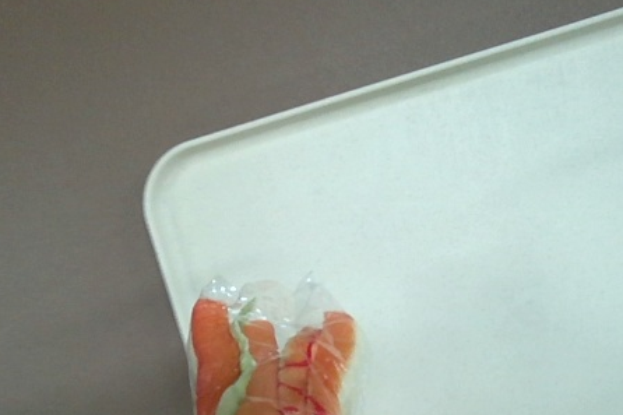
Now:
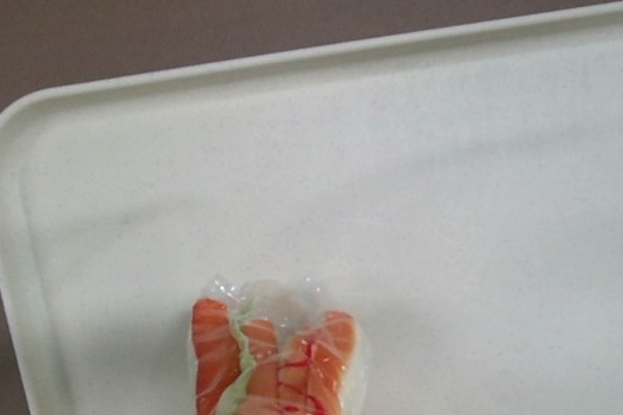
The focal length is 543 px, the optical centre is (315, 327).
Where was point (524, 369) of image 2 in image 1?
[543, 298]
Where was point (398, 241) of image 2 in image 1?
[437, 214]
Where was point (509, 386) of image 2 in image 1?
[533, 312]
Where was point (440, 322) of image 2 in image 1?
[475, 269]
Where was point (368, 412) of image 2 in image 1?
[429, 343]
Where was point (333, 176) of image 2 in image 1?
[384, 174]
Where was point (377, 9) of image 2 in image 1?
[403, 53]
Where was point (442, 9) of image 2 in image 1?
[449, 46]
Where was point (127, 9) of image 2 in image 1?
[232, 80]
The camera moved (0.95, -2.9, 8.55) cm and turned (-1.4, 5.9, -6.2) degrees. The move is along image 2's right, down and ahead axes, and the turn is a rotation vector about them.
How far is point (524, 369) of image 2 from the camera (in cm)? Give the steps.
In image 1: (543, 298)
Lens distortion: small
Without the rotation = (543, 298) rotated by (1.4, -5.9, 6.2) degrees = (482, 307)
Parallax in y = 307 - 369 = -62 px
Pixels from centre = 307 - 327 = -20 px
Depth = (focal length · move down - pixels from centre · move ahead) / parallax = (543 · (-2.9) - (-20) · 8.55) / (-62) = (-1574.7 - (-171)) / (-62) = -1403.7 / (-62) = 22.6 cm
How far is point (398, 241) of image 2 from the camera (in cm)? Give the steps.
In image 1: (437, 214)
Lens distortion: small
Without the rotation = (437, 214) rotated by (1.4, -5.9, 6.2) degrees = (392, 213)
Parallax in y = 213 - 241 = -28 px
Pixels from centre = 213 - 327 = -114 px
Depth = (focal length · move down - pixels from centre · move ahead) / parallax = (543 · (-2.9) - (-114) · 8.55) / (-28) = (-1574.7 - (-974.7)) / (-28) = -600 / (-28) = 21.4 cm
